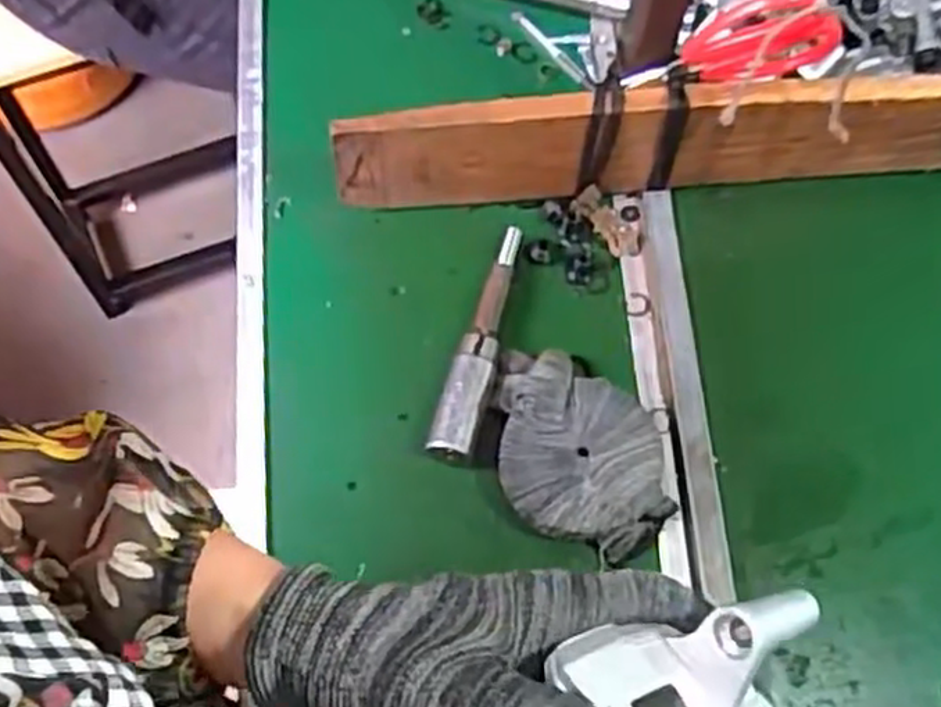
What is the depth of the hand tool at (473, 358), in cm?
63.9
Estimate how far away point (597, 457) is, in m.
0.602
